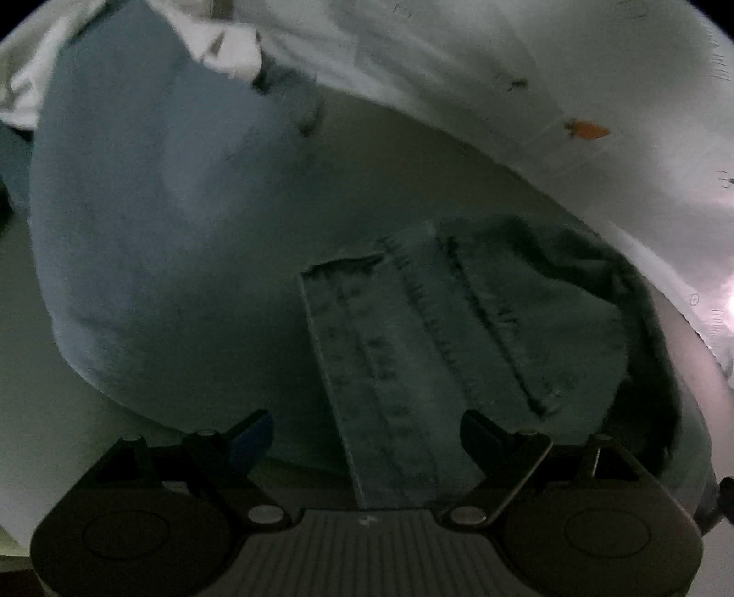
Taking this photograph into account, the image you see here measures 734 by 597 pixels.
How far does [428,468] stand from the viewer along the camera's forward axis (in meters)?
0.17

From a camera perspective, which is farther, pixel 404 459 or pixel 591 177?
pixel 591 177

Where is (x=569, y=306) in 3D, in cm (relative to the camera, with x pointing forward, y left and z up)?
(25.5, -17.3, 1.9)

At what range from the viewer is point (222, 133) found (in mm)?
248

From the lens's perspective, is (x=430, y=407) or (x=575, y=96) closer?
(x=430, y=407)

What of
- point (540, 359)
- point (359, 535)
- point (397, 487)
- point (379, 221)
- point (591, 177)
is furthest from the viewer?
point (591, 177)

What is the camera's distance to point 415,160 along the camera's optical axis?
15.08 inches

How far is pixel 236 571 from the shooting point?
42mm

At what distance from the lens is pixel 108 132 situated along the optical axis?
0.19 metres

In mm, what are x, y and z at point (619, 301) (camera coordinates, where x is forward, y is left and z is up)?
(269, -250, 27)

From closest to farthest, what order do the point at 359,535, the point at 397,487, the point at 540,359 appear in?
the point at 359,535 → the point at 397,487 → the point at 540,359

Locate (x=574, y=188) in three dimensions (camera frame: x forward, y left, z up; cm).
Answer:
(43.7, -32.9, 22.1)

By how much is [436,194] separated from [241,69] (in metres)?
0.24

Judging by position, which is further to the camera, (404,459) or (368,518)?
(404,459)

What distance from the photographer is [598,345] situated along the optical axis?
239 mm

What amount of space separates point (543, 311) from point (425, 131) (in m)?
0.34

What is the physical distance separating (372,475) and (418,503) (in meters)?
0.03

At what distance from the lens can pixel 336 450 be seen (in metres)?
0.18

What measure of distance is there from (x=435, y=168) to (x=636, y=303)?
28.2cm

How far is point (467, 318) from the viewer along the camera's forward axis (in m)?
0.23

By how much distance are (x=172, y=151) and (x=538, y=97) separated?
46.2cm

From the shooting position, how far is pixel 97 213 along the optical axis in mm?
204

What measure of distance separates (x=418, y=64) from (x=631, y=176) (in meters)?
0.36
